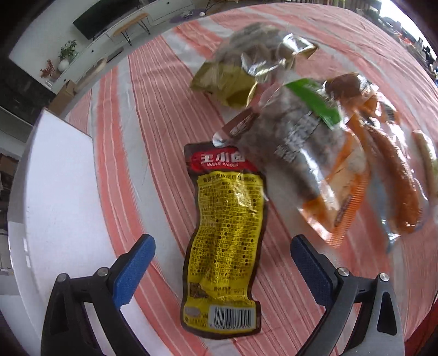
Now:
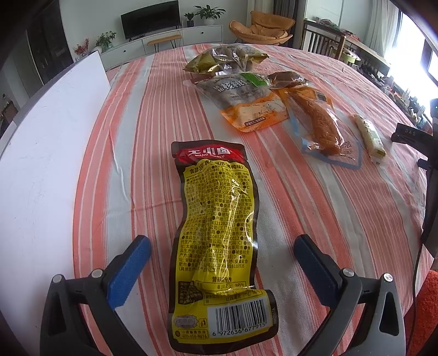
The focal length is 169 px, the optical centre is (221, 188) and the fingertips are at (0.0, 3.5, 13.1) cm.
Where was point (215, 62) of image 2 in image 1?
[251, 81]
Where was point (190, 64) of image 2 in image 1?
[196, 80]
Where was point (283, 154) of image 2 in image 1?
[367, 251]
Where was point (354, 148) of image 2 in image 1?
[424, 209]
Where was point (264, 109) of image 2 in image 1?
[347, 175]
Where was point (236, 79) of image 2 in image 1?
[298, 113]
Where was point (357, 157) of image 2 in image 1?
[423, 218]
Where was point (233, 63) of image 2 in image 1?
[274, 69]
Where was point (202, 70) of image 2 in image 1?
[235, 102]
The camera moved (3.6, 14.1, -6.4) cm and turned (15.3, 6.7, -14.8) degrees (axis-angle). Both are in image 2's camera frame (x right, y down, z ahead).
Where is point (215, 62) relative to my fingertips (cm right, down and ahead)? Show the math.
Match in image 1: (251, 81)
Lens distortion: too large to triangulate
Estimated depth ≈ 19.7 cm
Right of the camera ≈ -1.0 cm
Down from the camera ≈ -18.5 cm
Offset = (right, down, depth) − fingertips = (-1.0, -18.5, 19.7) − (0.0, 3.5, 13.1) = (-1.0, -22.0, 6.6) cm
Between the fingers? no
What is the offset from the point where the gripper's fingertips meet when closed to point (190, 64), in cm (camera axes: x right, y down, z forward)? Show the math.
Match in image 1: (196, 80)
Lens distortion: too large to triangulate
Estimated depth ≈ 22.5 cm
Right of the camera ≈ -5.3 cm
Down from the camera ≈ -21.0 cm
Offset = (right, down, depth) − fingertips = (-5.3, -21.0, 22.5) − (0.0, 3.5, 13.1) = (-5.3, -24.5, 9.4) cm
Between the fingers? no
